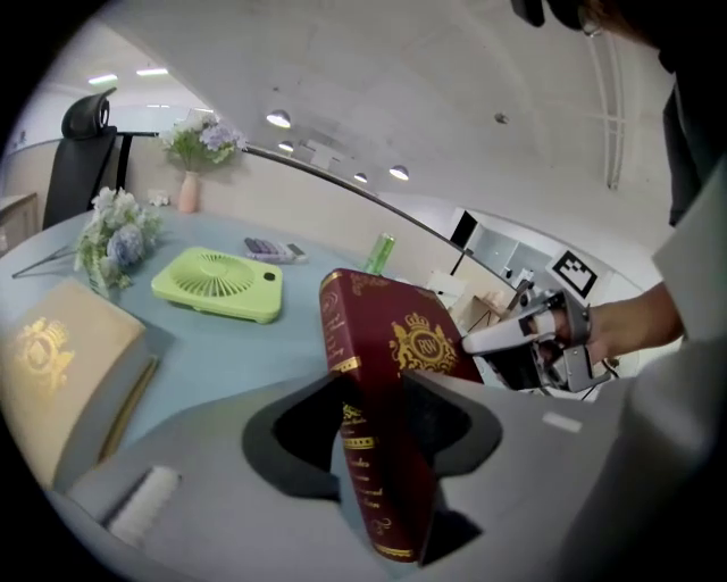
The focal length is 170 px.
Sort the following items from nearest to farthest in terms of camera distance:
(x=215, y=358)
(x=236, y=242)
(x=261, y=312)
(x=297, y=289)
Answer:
(x=215, y=358) → (x=261, y=312) → (x=297, y=289) → (x=236, y=242)

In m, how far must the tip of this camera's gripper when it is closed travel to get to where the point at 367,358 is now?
0.013

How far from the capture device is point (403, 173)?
3660 mm

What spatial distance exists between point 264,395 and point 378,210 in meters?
0.768

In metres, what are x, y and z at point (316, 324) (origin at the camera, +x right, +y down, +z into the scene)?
(-0.075, 0.055, 0.249)

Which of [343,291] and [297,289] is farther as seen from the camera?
[297,289]

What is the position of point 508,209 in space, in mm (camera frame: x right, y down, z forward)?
(2710, -1504, 2529)

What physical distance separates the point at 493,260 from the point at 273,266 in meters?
5.781

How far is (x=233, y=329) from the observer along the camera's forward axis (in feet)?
0.558

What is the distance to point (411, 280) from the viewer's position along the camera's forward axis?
101.2 centimetres

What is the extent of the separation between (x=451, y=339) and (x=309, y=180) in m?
0.661

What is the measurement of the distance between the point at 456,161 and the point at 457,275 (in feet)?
12.557

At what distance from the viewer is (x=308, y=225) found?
0.632 metres

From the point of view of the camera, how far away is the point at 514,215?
2.454m

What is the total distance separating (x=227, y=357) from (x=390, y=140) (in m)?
5.246

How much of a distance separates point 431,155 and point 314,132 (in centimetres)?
354.7

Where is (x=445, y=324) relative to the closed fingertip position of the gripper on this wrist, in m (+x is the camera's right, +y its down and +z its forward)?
(0.081, -0.013, 0.069)

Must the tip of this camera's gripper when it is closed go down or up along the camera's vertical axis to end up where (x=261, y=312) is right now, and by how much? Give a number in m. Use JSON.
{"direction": "up", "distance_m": 0.025}

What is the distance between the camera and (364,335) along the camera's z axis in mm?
114

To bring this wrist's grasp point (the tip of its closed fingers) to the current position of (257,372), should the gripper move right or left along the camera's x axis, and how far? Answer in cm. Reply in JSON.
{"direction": "left", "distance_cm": 11.7}

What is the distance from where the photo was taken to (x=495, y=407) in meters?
0.040

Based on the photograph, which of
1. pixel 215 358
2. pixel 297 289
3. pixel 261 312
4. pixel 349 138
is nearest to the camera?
pixel 215 358

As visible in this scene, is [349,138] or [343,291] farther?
[349,138]

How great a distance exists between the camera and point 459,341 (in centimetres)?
17.4

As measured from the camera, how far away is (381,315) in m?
0.134

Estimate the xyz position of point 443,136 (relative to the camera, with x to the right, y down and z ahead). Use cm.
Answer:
(164.8, -323.2, 273.7)

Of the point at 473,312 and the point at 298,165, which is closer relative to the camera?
the point at 298,165
